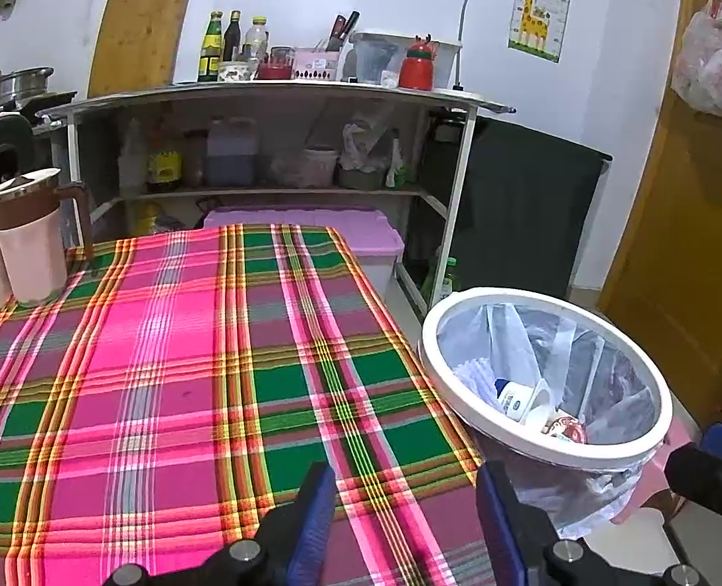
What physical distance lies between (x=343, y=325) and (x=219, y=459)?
0.166 metres

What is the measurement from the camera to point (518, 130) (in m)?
1.260

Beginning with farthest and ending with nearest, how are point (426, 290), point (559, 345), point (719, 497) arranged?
point (426, 290) → point (559, 345) → point (719, 497)

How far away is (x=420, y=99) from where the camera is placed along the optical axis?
941 mm

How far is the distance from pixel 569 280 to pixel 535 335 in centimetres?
126.8

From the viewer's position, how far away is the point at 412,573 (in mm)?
160

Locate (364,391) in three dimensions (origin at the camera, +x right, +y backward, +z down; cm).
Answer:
(0.2, -27.8, 6.8)

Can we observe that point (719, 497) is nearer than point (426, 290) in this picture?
Yes

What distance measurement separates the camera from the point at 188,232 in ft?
1.620

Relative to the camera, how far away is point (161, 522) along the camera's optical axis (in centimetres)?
17.1

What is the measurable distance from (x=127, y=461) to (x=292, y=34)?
4.366ft

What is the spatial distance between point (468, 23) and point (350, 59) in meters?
0.454

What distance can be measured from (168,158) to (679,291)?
173.7 centimetres

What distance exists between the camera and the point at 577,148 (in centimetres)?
127.3

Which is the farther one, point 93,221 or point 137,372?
point 93,221

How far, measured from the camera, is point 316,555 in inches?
3.25

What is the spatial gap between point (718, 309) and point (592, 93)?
0.987 meters

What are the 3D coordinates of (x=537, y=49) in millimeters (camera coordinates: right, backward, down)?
(628, -1263, -974)

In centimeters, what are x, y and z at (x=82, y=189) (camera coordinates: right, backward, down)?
(-29.5, -35.1, -12.3)

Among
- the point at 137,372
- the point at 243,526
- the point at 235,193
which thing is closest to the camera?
the point at 243,526

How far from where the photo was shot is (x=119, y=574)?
0.061 m

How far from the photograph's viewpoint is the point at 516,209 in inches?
54.33

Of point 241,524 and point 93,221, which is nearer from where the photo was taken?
point 241,524
